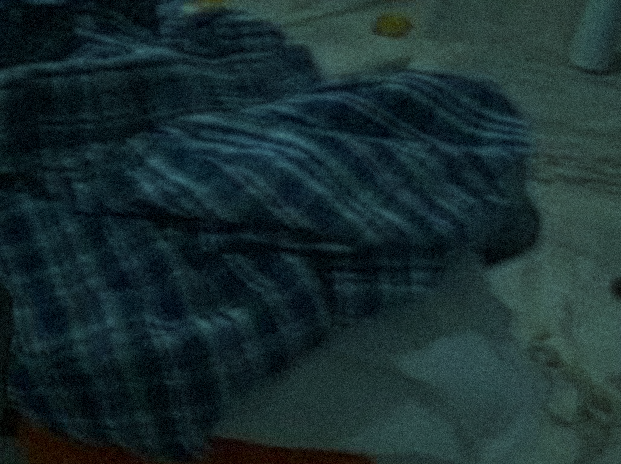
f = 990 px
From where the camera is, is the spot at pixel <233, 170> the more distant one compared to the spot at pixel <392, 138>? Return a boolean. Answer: false
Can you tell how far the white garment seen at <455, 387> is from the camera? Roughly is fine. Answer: It's roughly 0.33 metres from the lens.
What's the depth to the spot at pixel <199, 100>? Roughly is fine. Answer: I'd say 0.35 metres.
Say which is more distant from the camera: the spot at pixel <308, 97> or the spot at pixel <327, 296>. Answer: My answer is the spot at pixel <308, 97>.
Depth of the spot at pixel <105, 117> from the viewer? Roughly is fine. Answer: Maybe 0.32 metres.
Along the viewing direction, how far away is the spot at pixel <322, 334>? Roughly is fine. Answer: Roughly 0.31 metres.
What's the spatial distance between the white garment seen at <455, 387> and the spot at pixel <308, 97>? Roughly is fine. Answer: It's about 0.12 metres.
